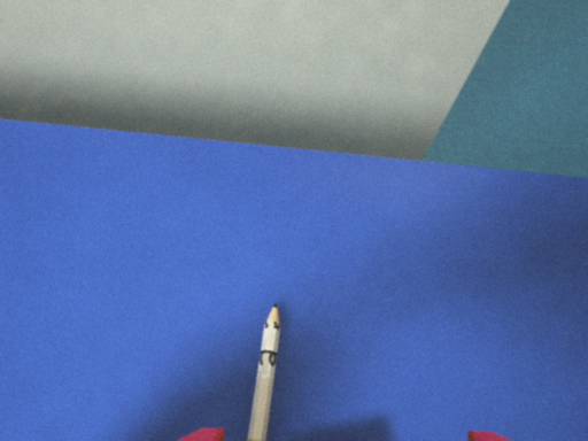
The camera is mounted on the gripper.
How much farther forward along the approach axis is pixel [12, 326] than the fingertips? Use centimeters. approx. 10.8 cm
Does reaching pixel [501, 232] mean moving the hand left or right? right
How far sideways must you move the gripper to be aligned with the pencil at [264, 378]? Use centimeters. 3.4 cm left
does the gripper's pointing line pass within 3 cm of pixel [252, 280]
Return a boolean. false
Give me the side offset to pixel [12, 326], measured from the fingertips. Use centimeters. 17.9 cm left
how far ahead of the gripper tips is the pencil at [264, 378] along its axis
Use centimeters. approx. 9.9 cm
